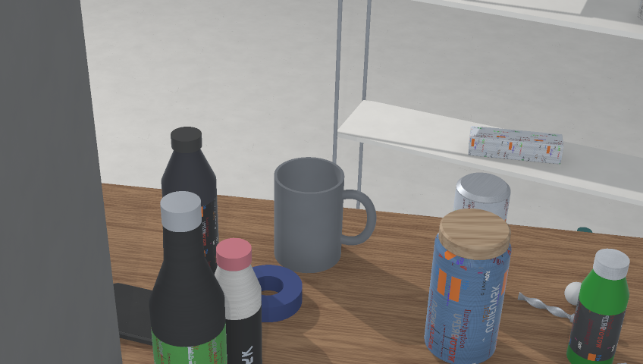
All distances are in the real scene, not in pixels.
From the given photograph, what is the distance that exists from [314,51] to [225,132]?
0.593 m

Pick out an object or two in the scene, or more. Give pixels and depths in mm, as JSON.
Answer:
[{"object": "jar", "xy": [467, 286], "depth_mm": 833}]

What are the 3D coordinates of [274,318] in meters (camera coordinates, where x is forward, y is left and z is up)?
(0.934, 0.047, -0.137)

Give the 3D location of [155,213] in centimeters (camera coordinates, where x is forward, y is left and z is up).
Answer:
(109.5, 19.4, -3.7)

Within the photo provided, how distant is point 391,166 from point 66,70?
178.8 centimetres

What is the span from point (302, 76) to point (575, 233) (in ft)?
6.022

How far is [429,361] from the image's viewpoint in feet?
2.932

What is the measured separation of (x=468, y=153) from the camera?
5.987 ft

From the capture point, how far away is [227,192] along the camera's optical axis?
2.282m

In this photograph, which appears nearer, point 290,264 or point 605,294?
point 605,294

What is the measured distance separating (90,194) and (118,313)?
231 mm

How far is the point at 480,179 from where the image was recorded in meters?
0.921

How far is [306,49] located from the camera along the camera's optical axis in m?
3.015

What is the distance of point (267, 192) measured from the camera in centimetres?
228.6

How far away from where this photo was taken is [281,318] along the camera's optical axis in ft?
3.076

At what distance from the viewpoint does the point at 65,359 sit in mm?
677

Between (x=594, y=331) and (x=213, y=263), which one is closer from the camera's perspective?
(x=594, y=331)

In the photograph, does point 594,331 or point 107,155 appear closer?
point 594,331
